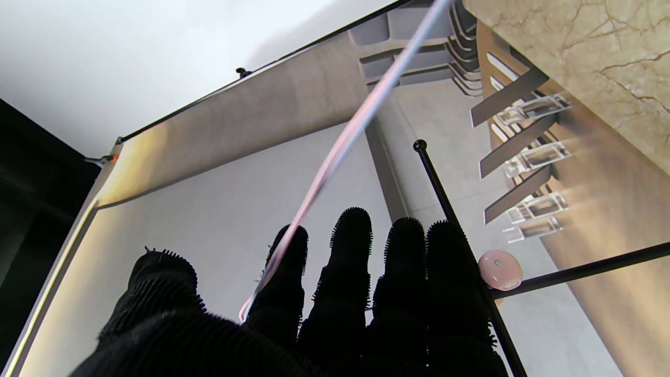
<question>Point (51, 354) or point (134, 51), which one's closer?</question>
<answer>point (51, 354)</answer>
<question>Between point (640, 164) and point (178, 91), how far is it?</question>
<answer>184.7 centimeters</answer>
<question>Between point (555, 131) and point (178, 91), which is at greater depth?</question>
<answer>point (178, 91)</answer>
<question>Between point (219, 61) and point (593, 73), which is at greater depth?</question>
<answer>point (219, 61)</answer>
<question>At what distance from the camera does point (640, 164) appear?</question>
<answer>34.9 centimeters</answer>
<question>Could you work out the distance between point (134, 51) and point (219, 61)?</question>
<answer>41.2 centimeters</answer>
